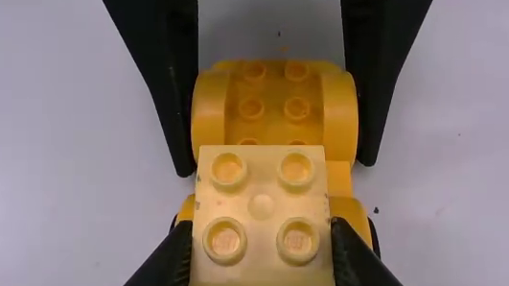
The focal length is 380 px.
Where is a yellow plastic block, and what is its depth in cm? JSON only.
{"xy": [262, 269], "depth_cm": 8.2}
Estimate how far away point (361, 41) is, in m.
0.12
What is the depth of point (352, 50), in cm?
13.8
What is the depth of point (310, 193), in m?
0.09
